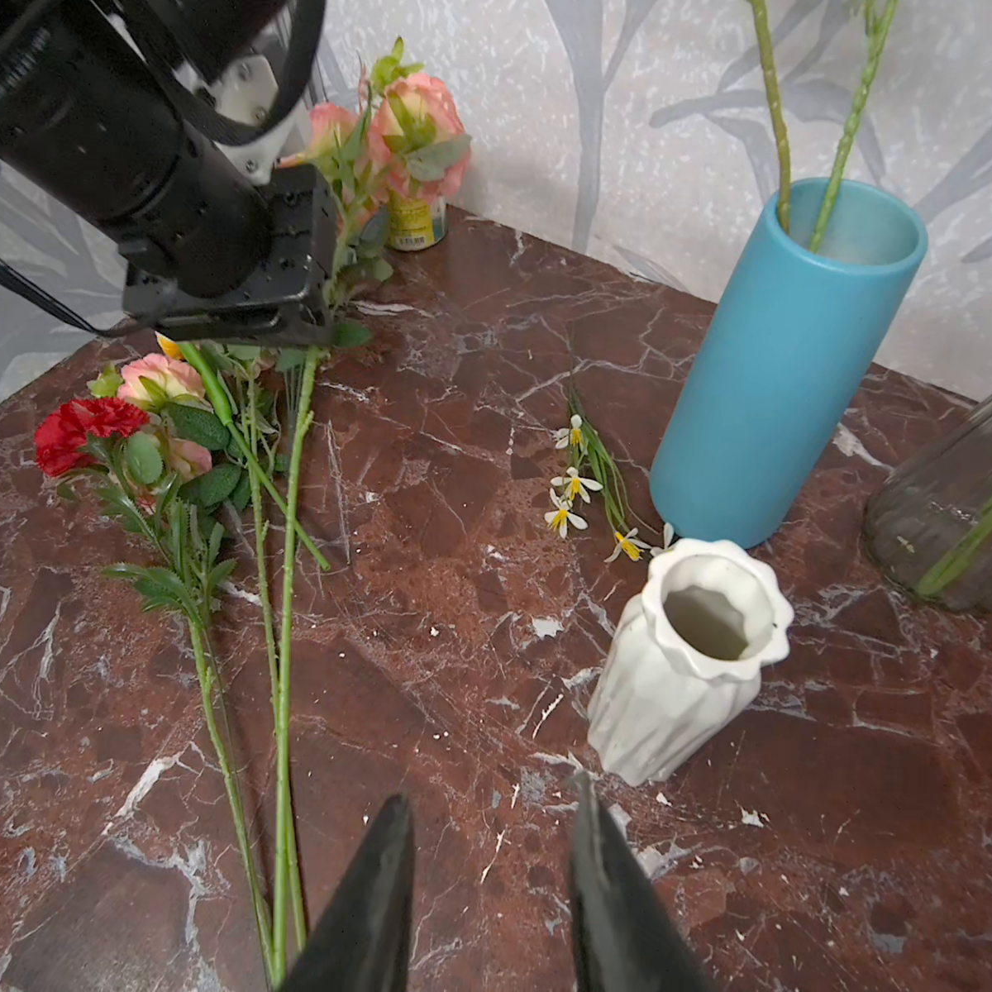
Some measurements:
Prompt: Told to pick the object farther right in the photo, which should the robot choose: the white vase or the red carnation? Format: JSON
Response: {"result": "the white vase"}

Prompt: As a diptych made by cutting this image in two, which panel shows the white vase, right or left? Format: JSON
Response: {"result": "right"}

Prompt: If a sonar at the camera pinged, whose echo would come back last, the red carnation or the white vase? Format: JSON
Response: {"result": "the red carnation"}

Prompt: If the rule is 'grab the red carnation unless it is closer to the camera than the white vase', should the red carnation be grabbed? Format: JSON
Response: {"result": "yes"}

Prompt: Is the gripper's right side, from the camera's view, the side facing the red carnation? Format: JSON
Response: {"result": "no"}

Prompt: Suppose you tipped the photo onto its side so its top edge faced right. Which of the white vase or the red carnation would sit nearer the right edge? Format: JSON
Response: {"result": "the red carnation"}

